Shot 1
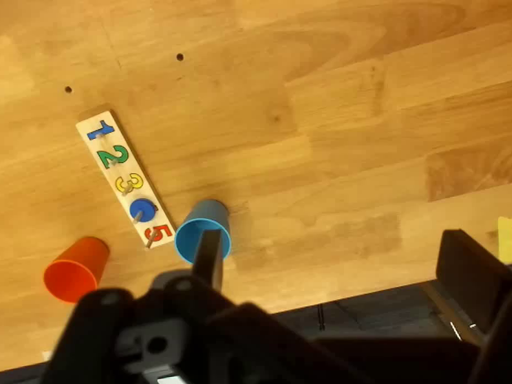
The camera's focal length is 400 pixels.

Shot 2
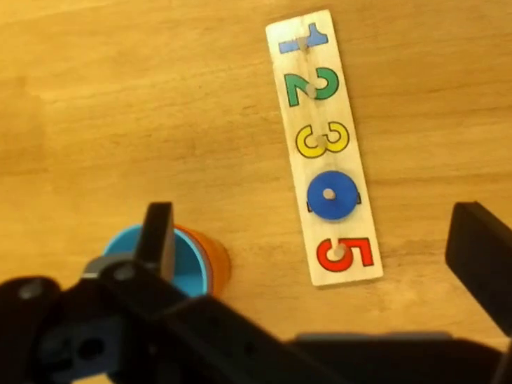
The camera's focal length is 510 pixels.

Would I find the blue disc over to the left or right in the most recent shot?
right
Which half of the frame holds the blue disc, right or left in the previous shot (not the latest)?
left
